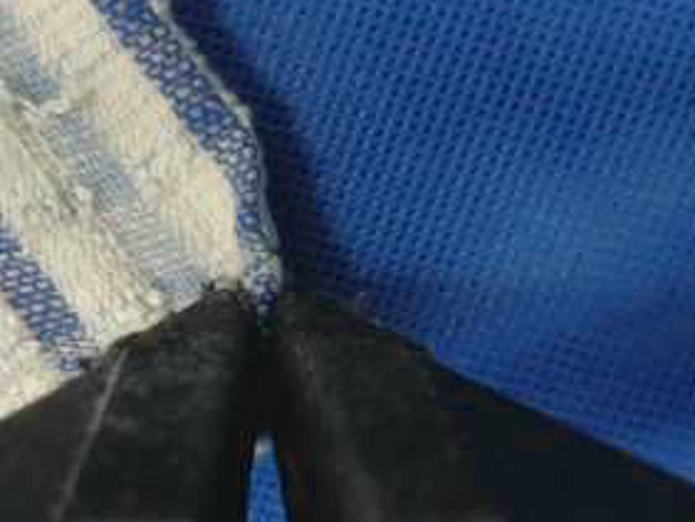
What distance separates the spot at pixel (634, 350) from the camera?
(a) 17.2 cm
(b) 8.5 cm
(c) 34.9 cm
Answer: a
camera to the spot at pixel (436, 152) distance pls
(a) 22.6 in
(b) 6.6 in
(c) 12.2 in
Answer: b
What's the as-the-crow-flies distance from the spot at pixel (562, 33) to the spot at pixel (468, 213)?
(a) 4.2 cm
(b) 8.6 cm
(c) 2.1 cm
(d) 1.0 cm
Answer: c
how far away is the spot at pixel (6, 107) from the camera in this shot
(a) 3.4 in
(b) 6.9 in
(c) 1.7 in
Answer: b
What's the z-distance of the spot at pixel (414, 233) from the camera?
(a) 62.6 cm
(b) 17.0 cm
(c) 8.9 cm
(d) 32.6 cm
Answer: b
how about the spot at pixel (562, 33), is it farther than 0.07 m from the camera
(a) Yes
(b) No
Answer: a
